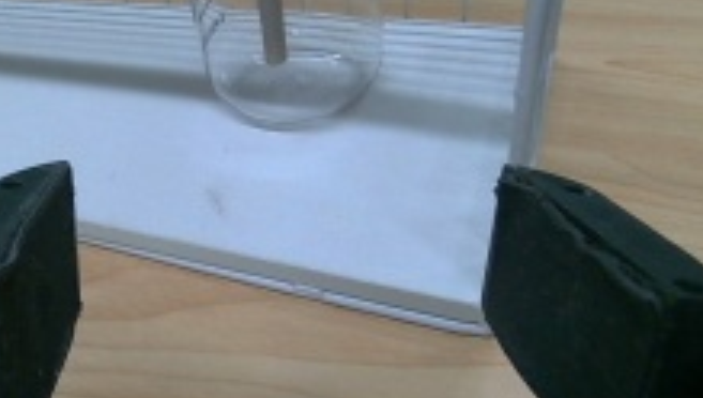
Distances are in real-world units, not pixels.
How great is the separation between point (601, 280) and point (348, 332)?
0.492 ft

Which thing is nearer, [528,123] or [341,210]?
[528,123]

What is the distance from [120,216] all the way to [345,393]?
0.335 ft

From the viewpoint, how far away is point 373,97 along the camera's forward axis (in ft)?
0.937

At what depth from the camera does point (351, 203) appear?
24.3cm

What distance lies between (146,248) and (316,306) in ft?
0.211

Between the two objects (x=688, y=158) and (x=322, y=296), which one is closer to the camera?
(x=322, y=296)

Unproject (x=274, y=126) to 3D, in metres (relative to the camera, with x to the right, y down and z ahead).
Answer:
(-0.031, -0.028, 0.271)

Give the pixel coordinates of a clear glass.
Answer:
[287,30]

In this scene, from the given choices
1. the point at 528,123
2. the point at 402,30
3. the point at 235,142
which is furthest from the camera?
the point at 402,30

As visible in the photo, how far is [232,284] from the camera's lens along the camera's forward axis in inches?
9.48

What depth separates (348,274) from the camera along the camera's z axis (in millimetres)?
221

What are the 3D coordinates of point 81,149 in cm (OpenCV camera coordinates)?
(-11.1, -2.1, 27.5)

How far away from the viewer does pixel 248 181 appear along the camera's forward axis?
0.834ft

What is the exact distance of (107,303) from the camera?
237 mm

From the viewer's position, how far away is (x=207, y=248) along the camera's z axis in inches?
9.17

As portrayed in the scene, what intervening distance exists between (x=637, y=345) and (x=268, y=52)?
7.44 inches

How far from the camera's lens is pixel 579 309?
86 mm
